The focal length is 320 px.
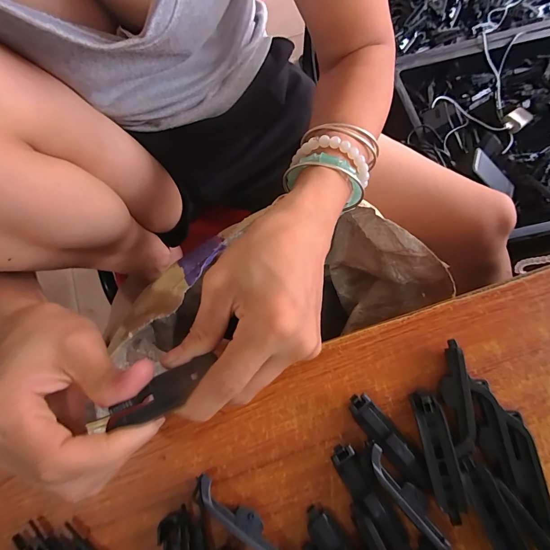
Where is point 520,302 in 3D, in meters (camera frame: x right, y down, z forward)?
(0.189, 0.021, 0.251)

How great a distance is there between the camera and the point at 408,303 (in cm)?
35.4

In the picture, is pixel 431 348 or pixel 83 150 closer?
pixel 83 150

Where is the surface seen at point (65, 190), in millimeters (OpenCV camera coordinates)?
(-119, -48, 185)

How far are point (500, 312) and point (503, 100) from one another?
68.7 cm

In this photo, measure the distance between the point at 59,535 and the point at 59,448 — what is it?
0.443ft

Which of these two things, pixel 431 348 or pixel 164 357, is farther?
pixel 431 348

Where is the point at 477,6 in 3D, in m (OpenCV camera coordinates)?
(0.468, -0.621, 0.750)

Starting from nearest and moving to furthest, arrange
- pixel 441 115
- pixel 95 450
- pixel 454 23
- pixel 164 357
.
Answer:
pixel 95 450 < pixel 164 357 < pixel 441 115 < pixel 454 23

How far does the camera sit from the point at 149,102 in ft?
0.895

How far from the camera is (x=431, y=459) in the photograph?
0.211 m

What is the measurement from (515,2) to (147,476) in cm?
115.5

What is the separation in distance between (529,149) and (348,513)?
2.614ft

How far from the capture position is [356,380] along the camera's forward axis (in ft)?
0.782

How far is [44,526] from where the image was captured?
0.214 metres

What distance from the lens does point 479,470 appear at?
0.683 ft

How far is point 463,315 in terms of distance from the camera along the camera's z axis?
0.817ft

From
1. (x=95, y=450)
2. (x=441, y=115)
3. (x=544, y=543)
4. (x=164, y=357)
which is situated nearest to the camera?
(x=95, y=450)

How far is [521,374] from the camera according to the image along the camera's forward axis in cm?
23.7

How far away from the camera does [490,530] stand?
0.667ft

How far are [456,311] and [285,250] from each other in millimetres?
163

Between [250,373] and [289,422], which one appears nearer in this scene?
[250,373]

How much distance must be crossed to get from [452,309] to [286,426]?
15.3cm
